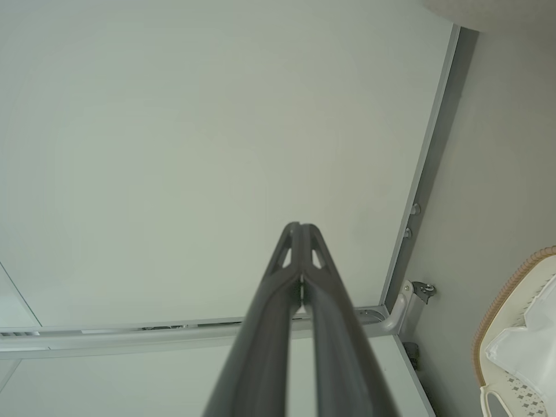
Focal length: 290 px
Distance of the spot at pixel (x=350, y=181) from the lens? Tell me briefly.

From the lens, the spot at pixel (x=350, y=181) is about 74.9 centimeters away.

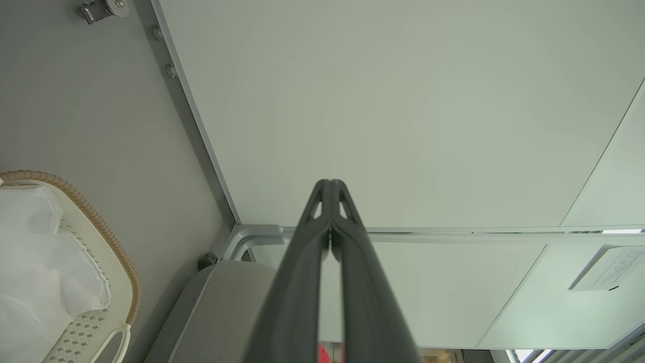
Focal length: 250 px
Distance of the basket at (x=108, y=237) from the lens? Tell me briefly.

From the lens, the basket at (x=108, y=237) is about 35.1 centimeters away.

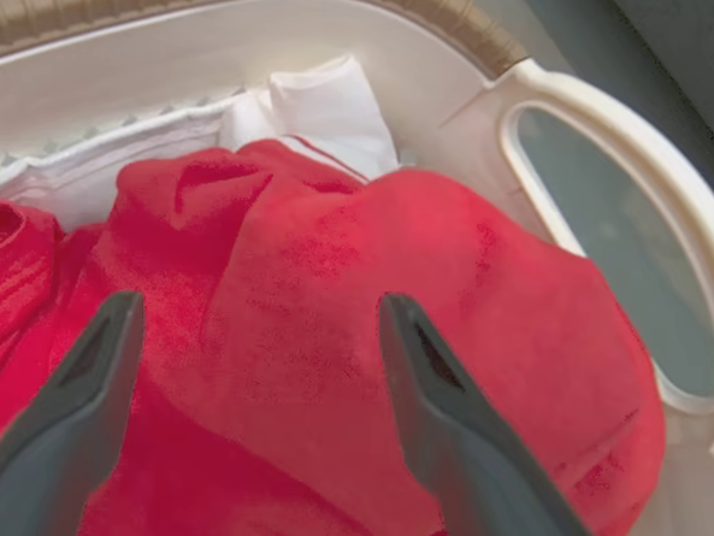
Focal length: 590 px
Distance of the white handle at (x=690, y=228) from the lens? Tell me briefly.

From the lens, the white handle at (x=690, y=228) is about 15.9 centimeters away.

